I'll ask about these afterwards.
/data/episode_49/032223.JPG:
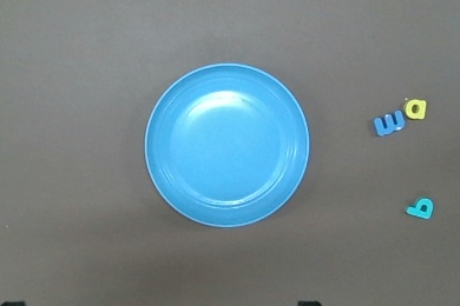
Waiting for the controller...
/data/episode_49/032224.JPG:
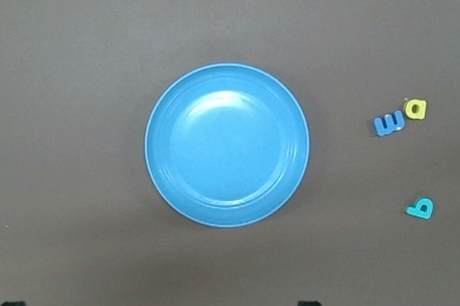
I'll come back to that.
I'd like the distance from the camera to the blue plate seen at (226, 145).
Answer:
About 22.2 in.
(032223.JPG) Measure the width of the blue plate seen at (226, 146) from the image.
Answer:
About 7.8 in.
